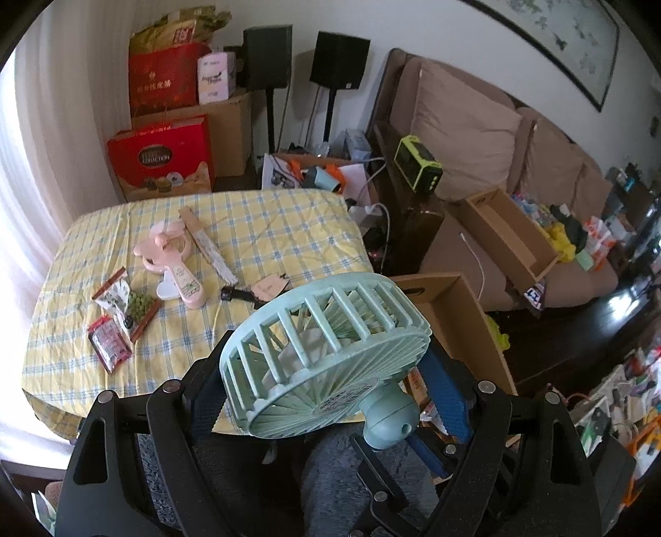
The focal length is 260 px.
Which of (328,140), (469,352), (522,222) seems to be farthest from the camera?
(328,140)

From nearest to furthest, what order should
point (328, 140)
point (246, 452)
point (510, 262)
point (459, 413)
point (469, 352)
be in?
1. point (459, 413)
2. point (246, 452)
3. point (469, 352)
4. point (510, 262)
5. point (328, 140)

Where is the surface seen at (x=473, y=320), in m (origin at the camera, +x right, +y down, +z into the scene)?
(0.307, 0.112, 0.480)

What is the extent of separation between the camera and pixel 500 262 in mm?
693

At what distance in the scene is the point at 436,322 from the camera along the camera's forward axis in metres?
0.566

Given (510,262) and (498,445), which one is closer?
(498,445)

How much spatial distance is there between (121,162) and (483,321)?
3.396 ft

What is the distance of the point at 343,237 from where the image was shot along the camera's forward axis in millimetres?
401

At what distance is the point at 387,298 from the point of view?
0.087m

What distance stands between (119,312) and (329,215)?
356 mm

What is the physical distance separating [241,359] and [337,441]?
224 millimetres

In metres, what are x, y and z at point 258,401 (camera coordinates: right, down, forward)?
(-0.021, 0.039, 0.065)

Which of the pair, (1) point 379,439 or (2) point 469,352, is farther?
(2) point 469,352

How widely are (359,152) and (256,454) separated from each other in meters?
0.951

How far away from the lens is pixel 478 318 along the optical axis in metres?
0.464

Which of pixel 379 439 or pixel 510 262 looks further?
pixel 510 262

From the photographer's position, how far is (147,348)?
24.0 centimetres

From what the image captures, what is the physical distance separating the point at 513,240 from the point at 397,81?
2.571 ft

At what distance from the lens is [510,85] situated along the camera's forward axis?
31.50 inches

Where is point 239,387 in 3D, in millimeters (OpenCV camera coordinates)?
(-29, 39, 72)

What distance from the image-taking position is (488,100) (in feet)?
2.365

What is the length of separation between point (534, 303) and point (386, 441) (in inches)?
35.66

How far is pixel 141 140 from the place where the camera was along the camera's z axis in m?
0.498
